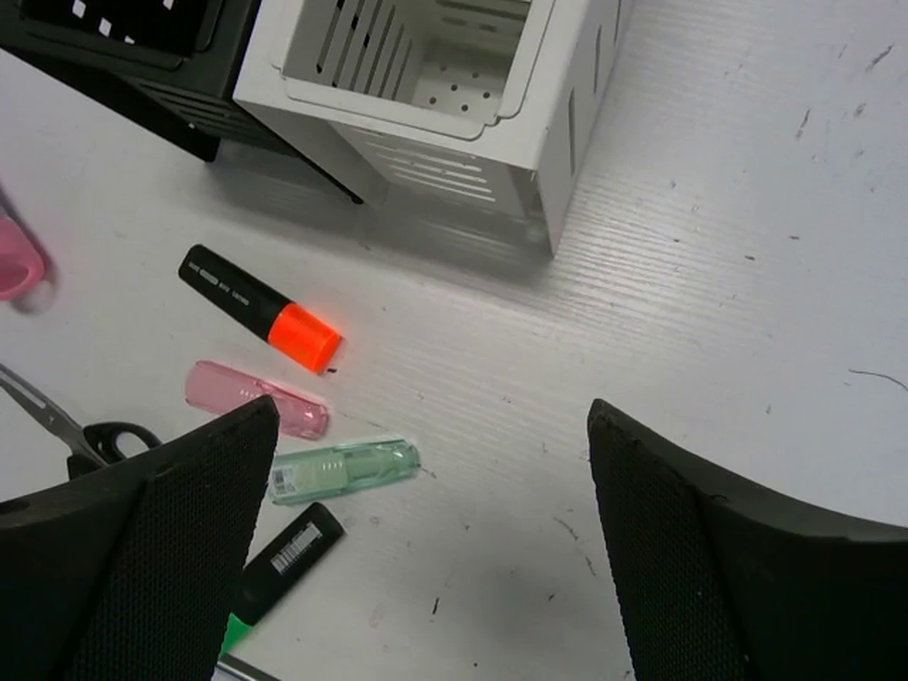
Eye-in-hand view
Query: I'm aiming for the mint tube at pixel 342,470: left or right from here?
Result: Left, as far as I can tell.
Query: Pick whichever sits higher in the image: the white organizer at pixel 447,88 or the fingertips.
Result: The white organizer at pixel 447,88 is higher in the image.
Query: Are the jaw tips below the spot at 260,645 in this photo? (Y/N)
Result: N.
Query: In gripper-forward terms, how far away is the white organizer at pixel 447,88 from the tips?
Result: 0.194 metres or so.
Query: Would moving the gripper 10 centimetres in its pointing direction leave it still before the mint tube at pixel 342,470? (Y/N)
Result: N
